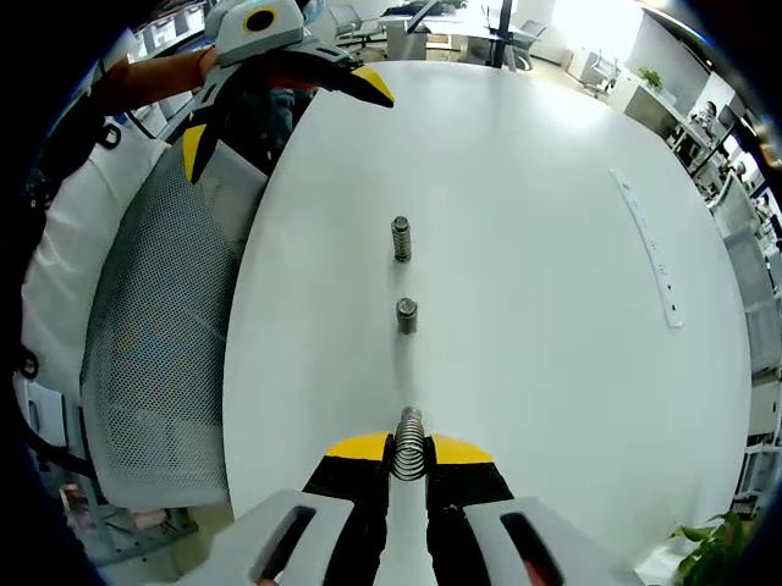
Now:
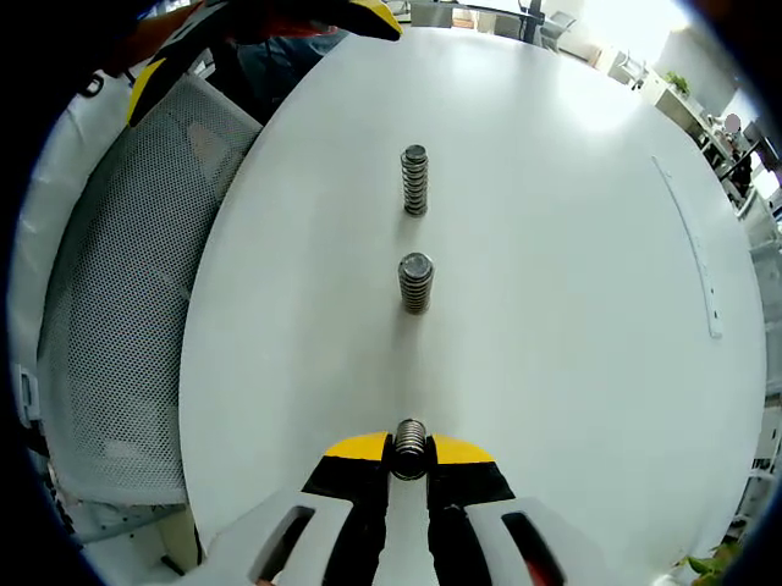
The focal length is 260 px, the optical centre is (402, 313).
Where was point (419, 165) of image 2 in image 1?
[404, 231]
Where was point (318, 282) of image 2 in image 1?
[335, 315]
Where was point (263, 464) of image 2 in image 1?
[300, 455]
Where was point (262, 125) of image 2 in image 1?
[267, 175]
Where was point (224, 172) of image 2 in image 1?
[239, 220]
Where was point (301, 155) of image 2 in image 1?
[307, 209]
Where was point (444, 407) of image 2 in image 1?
[432, 398]
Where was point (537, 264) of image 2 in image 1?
[495, 290]
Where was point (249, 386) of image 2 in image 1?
[287, 396]
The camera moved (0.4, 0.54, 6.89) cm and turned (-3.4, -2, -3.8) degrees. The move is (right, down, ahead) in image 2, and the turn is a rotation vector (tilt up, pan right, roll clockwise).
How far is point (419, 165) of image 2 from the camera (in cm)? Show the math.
In image 1: (404, 231)
Lens distortion: too large to triangulate
Depth ≈ 12.8 cm
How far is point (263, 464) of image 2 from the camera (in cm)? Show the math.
In image 1: (300, 455)
Lens distortion: too large to triangulate
Depth ≈ 14.1 cm
